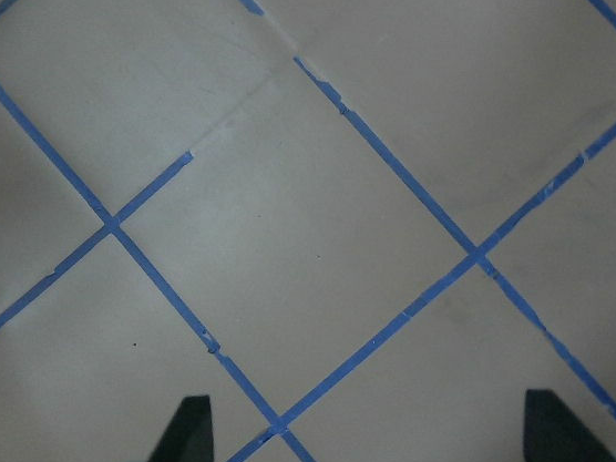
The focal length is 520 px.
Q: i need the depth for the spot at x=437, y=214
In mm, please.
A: Approximately 470 millimeters
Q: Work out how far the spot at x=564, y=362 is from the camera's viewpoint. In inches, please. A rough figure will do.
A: Approximately 18 inches
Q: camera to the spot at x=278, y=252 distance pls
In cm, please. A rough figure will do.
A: Approximately 48 centimeters
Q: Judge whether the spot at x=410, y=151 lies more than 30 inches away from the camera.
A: No
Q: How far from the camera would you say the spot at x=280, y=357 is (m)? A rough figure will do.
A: Approximately 0.48 meters
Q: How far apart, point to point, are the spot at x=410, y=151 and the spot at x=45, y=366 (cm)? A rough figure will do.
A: Approximately 40 centimeters
